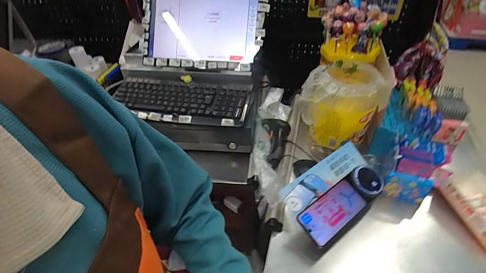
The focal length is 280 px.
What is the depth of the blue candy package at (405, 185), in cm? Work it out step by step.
Edges: (384, 180), (430, 190)
Physical span ≈ 10.9 cm
Apparent span = √((430 - 384)² + (190 - 180)²) = 47 px
Distance = focal length · physical span / apparent span = 280 · 10.9 / 47 = 64.9 cm
